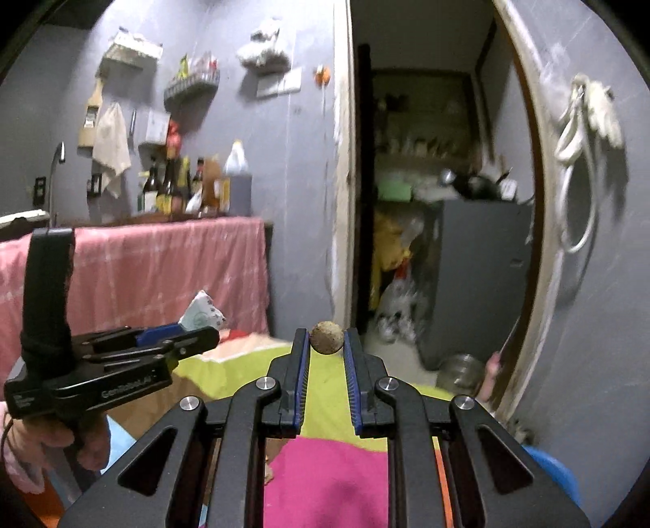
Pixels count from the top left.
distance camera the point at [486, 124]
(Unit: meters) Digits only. 1.340
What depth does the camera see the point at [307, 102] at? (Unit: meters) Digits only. 0.687
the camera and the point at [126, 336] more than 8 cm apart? Yep.
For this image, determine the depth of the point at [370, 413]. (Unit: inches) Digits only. 2.6
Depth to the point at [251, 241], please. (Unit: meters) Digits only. 0.688
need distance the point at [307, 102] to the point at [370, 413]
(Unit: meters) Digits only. 0.864
